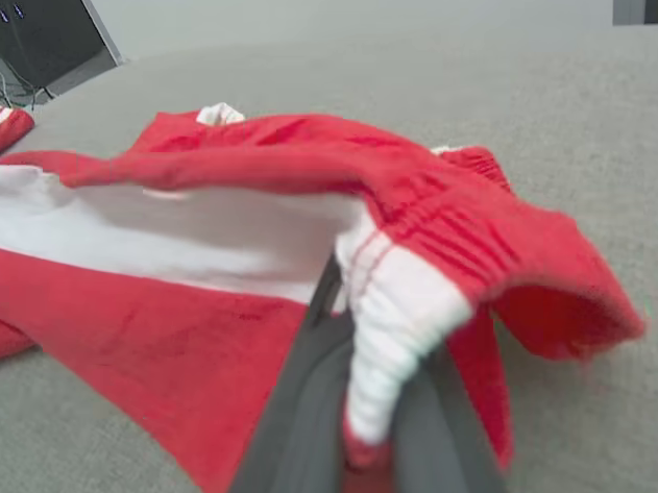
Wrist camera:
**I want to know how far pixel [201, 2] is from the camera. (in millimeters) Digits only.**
896

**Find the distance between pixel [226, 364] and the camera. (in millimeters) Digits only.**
148

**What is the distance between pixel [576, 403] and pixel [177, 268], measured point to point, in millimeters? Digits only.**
125

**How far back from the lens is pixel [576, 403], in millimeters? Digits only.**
140

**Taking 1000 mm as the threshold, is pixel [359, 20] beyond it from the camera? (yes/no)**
No.

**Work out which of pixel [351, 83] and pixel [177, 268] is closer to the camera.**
pixel [177, 268]

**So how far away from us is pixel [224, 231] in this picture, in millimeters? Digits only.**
151

